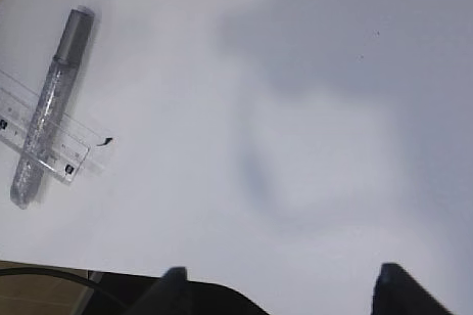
Need the glue pen at (62, 73)'s length. I need it in centimeters. Digits only.
12.9
how far away is the glue pen at (62, 73) from the camera in this shot
I need it in centimeters. Digits only.
30.4
